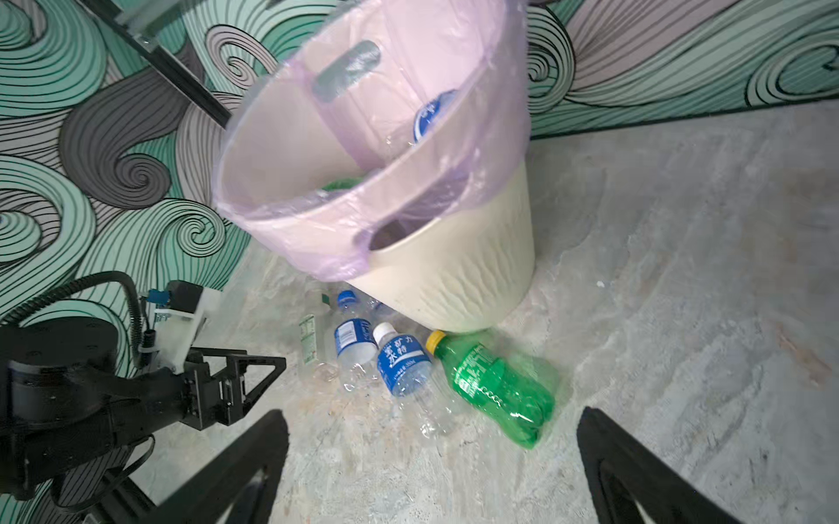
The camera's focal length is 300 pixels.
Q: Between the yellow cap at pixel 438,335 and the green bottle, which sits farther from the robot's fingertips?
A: The yellow cap.
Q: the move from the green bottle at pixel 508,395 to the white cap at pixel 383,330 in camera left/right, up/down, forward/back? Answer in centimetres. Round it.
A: Left by 15cm / up by 4cm / forward by 11cm.
